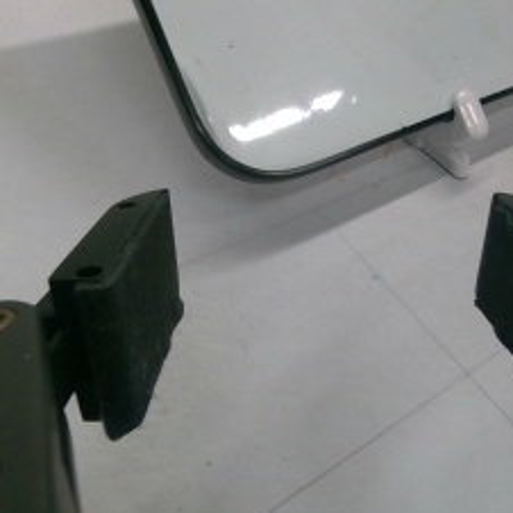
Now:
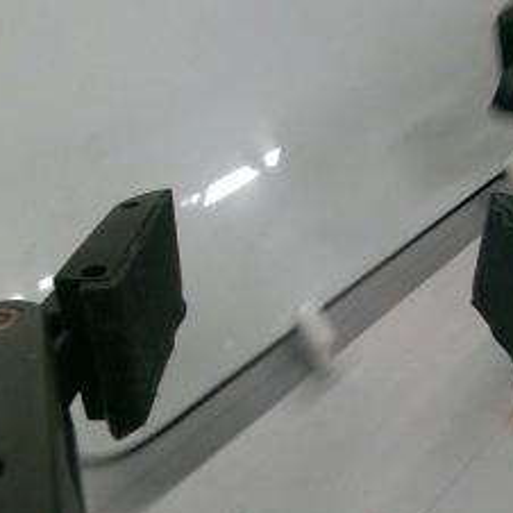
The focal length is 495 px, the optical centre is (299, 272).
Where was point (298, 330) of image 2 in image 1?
[455, 112]
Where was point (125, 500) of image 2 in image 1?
[256, 242]
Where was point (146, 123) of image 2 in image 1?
out of view
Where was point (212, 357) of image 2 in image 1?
[372, 111]
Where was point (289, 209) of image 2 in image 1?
out of view
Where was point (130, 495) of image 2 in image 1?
[261, 239]
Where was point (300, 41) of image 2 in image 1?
out of view
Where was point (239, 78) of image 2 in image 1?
out of view
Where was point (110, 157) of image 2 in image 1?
out of view
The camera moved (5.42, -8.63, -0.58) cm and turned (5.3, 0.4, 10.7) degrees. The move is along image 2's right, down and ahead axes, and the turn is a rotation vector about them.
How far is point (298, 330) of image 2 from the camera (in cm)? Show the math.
Match in image 1: (455, 112)
Lens distortion: small
Without the rotation = (455, 112) rotated by (-5.3, -0.4, -10.7) degrees = (420, 136)
Disparity in y = 136 - 330 = -194 px
Pixels from centre = 136 - 272 = -136 px
Depth = (focal length * move down - pixels from centre * move ahead) / disparity = (495 * (-8.63) - (-136) * (-0.58)) / (-194) = (-4271.85 - 78.88) / (-194) = -4350.73 / (-194) = 22.4 cm
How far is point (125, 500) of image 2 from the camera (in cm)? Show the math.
Match in image 1: (256, 242)
Lens distortion: small
Without the rotation = (256, 242) rotated by (-5.3, -0.4, -10.7) degrees = (252, 296)
Disparity in y = 296 - 500 = -204 px
Pixels from centre = 296 - 272 = 24 px
Depth = (focal length * move down - pixels from centre * move ahead) / disparity = (495 * (-8.63) - 24 * (-0.58)) / (-204) = (-4271.85 - (-13.92)) / (-204) = -4257.93 / (-204) = 20.9 cm
